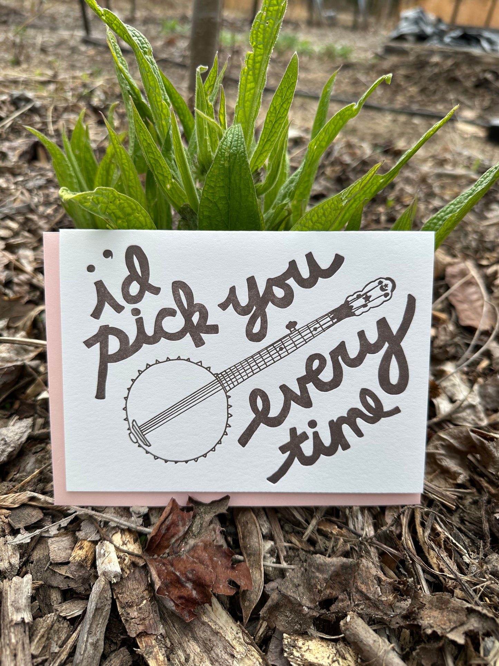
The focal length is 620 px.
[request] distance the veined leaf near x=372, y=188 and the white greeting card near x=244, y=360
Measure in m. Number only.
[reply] 0.110
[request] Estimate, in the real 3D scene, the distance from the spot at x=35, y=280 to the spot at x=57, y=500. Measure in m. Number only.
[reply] 0.177
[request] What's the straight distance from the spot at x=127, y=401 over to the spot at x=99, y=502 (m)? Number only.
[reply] 0.055
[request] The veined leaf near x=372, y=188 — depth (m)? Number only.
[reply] 0.319
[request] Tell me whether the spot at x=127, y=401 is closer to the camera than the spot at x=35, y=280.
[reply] Yes.
